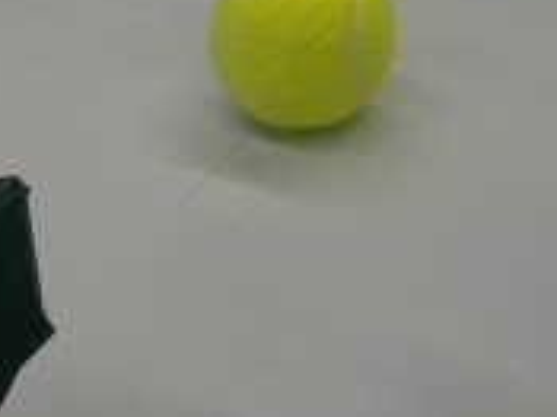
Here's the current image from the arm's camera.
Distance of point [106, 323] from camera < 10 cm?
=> no
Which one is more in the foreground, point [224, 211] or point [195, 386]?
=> point [195, 386]
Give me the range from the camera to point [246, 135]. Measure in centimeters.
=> 25.7 cm
